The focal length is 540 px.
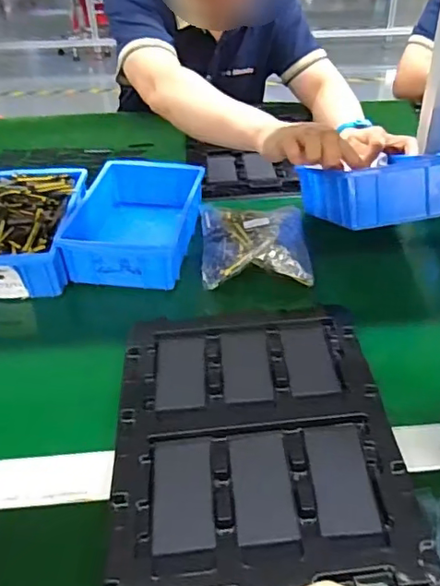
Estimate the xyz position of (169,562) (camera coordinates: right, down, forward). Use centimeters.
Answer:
(-3.3, 17.9, 37.4)

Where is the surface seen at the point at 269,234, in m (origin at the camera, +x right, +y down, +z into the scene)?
(0.058, -0.068, 0.627)

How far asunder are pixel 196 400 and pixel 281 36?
791 mm

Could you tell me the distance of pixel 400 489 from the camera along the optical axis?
40.2 centimetres

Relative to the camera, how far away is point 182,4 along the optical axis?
93.6cm

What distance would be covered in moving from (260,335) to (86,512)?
0.705 ft

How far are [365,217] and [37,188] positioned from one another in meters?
0.40

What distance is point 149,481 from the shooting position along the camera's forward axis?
42.2cm

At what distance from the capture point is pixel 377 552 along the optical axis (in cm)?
37.0

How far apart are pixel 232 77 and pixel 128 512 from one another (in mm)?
847

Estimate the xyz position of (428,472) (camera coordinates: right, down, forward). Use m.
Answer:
(0.166, 0.143, 0.429)

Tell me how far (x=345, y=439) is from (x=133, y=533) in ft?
0.57

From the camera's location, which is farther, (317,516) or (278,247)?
(278,247)

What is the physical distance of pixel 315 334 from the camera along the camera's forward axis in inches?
20.90

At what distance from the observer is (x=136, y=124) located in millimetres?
1033

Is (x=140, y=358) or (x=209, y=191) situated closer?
(x=140, y=358)

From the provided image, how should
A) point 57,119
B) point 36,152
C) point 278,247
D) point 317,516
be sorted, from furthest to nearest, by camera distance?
point 57,119 → point 36,152 → point 278,247 → point 317,516

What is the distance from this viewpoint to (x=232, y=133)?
672 mm

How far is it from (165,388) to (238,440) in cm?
8.5

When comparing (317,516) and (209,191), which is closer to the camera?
(317,516)

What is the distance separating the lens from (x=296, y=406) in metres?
0.47

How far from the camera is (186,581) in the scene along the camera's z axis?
0.36 m

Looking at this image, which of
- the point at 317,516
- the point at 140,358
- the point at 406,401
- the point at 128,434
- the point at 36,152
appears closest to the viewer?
the point at 317,516
